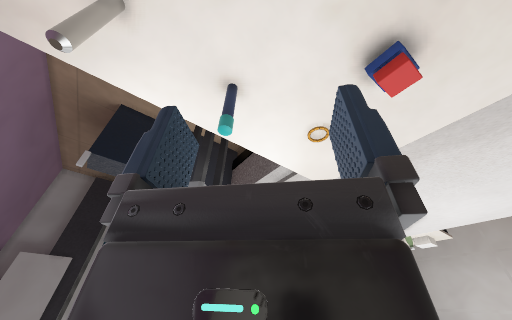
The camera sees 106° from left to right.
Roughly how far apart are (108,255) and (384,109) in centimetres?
53.6

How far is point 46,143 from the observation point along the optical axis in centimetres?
159.9

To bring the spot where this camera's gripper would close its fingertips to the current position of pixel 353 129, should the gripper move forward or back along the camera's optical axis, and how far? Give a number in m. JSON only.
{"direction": "back", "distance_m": 0.040}

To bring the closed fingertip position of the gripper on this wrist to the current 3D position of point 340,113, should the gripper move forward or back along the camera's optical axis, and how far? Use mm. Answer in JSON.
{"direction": "back", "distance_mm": 23}

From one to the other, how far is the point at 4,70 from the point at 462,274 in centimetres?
431.4

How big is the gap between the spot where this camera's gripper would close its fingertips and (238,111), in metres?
0.352

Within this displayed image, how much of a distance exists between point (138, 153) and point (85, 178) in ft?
9.370

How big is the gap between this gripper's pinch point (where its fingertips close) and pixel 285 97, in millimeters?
329

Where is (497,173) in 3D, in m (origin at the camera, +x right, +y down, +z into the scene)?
(1.313, 0.073, 1.065)

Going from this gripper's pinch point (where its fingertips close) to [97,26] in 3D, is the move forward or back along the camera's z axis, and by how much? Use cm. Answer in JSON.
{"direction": "forward", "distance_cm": 12.8}

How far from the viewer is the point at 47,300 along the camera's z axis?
1574 mm

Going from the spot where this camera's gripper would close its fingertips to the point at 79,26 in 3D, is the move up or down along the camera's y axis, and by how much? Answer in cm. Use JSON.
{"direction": "up", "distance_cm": 13.2}

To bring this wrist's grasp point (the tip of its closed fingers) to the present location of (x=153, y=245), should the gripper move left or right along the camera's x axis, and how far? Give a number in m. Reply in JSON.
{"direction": "left", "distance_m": 0.033}

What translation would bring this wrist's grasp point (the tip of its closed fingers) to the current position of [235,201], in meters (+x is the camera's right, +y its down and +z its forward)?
(-0.008, 0.041, -0.062)

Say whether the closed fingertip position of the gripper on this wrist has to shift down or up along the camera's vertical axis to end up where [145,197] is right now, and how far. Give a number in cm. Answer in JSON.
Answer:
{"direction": "down", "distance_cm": 4.1}

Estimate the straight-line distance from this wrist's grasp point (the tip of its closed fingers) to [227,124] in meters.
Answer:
0.212

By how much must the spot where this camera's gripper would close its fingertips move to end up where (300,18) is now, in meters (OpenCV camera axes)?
(0.070, -0.200, 0.184)

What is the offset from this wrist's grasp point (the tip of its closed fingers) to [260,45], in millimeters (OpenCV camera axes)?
(7, -177, 218)

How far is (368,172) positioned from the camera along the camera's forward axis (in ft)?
0.267

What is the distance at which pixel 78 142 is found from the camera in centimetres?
179.3
